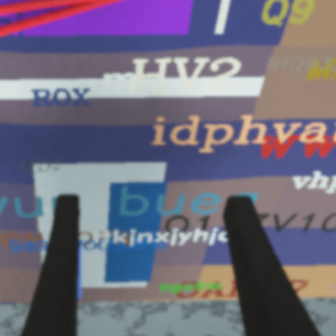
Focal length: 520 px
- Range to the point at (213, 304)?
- Roughly 1.858 metres from the viewpoint.
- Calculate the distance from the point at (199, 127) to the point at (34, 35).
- It's about 0.093 metres.
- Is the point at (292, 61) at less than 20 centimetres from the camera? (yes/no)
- No.
